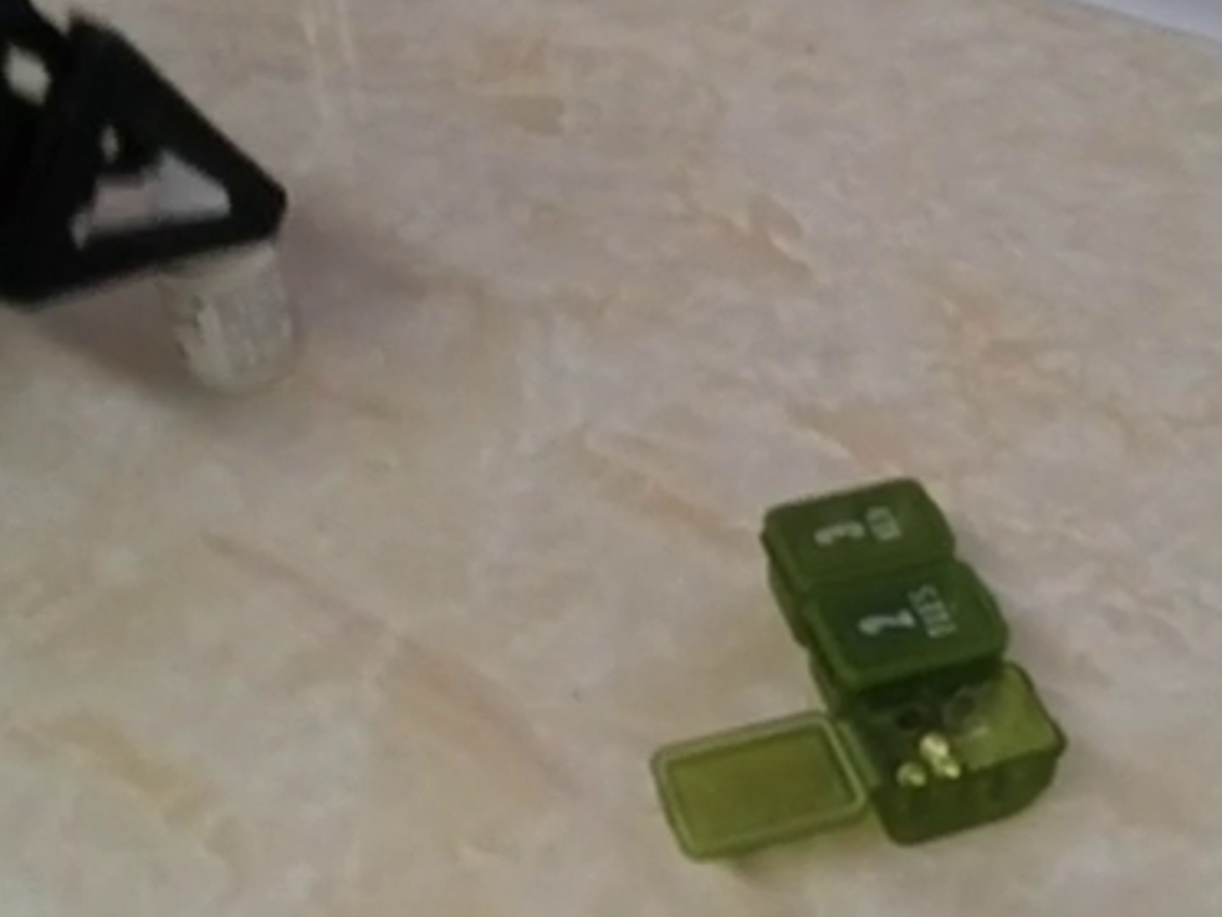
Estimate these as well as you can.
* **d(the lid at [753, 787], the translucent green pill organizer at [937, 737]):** 40 mm
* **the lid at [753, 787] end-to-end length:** 41 mm
